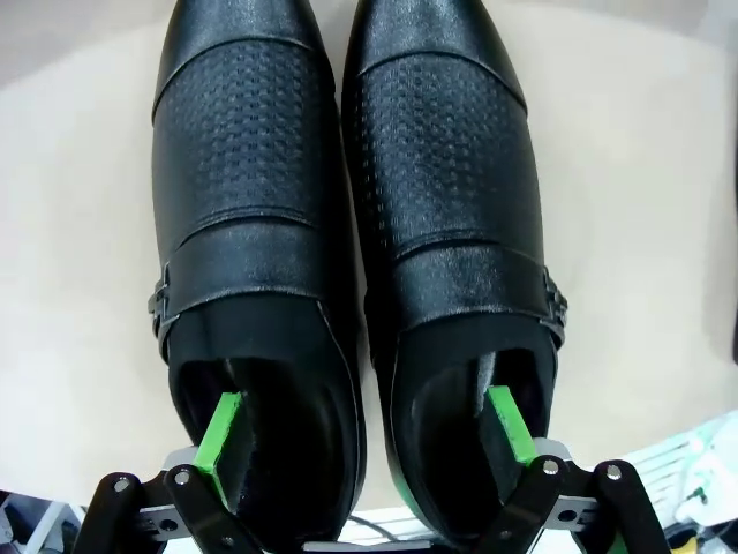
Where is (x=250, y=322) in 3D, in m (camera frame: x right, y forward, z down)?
(-0.032, 0.110, 0.011)

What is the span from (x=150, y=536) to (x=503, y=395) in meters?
0.111

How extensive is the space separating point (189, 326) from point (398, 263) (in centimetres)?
6.7

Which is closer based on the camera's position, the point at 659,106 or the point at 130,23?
the point at 130,23

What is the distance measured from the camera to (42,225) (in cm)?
18.7

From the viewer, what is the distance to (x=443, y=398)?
0.125 meters

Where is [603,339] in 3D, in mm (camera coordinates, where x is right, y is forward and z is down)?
(150, 235, 36)

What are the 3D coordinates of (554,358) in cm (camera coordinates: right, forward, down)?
(6.4, 13.2, 2.6)

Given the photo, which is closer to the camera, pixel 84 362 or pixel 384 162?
pixel 384 162

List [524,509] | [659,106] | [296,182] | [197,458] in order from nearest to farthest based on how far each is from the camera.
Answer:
[524,509], [197,458], [296,182], [659,106]

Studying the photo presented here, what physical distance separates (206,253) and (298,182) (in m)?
0.036

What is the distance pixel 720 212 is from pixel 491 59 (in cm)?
21.5

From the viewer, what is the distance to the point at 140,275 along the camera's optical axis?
201mm

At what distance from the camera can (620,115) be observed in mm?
195

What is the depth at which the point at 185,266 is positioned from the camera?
12.2 centimetres

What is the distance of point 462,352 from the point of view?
0.386 ft

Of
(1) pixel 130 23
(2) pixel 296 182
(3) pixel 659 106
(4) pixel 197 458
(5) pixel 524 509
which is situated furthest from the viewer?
(3) pixel 659 106

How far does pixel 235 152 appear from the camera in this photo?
0.127m

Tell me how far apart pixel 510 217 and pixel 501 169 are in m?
0.019

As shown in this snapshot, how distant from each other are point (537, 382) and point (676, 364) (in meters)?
0.212

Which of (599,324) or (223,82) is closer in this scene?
(223,82)

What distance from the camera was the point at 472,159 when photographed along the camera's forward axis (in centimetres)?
13.9

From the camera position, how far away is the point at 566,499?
8.4 cm
